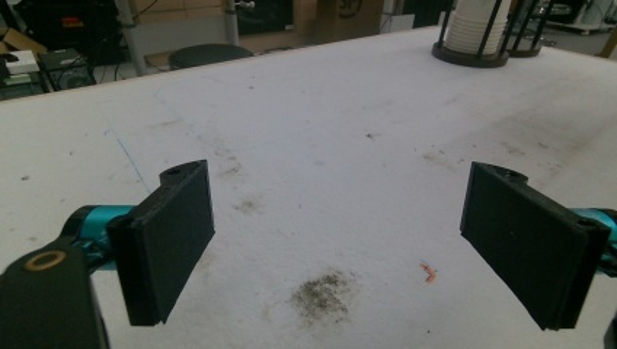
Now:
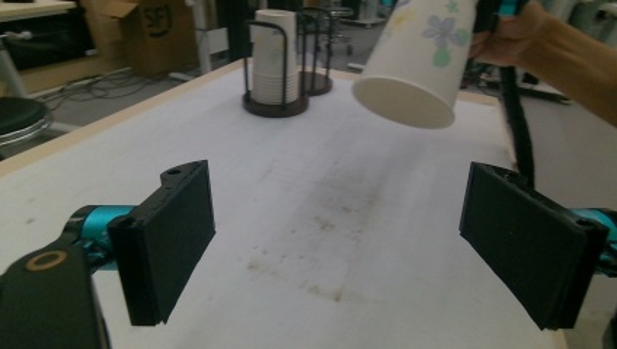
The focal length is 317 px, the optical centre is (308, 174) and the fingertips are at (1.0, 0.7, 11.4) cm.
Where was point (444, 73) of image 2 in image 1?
out of view
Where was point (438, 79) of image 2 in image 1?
out of view
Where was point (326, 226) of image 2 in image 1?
[515, 151]
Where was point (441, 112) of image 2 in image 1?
out of view
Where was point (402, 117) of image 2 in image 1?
out of view
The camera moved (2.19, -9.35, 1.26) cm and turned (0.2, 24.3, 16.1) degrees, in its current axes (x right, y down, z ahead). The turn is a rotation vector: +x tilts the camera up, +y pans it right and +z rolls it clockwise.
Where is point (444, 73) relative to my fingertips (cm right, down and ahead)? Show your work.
In image 1: out of view, so can't triangulate
Depth by eye ~ 18.1 cm
Right of the camera = (x - centre x) * depth / focal length = (444 - 308) * 18.1 / 317 = 7.8 cm
Down from the camera = (y - centre y) * depth / focal length = (73 - 174) * 18.1 / 317 = -5.8 cm
From the fingertips = (right, down, depth) - fingertips = (7.8, -5.8, 18.1) - (1.0, 0.7, 11.4) = (6.8, -6.5, 6.7) cm
Between the fingers? no
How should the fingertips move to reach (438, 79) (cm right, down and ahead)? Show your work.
In image 1: out of view, so can't triangulate
Depth by eye ~ 17.9 cm
Right of the camera = (x - centre x) * depth / focal length = (438 - 308) * 17.9 / 317 = 7.3 cm
Down from the camera = (y - centre y) * depth / focal length = (79 - 174) * 17.9 / 317 = -5.4 cm
From the fingertips = (right, down, depth) - fingertips = (7.3, -5.4, 17.9) - (1.0, 0.7, 11.4) = (6.3, -6.1, 6.5) cm
Between the fingers? no
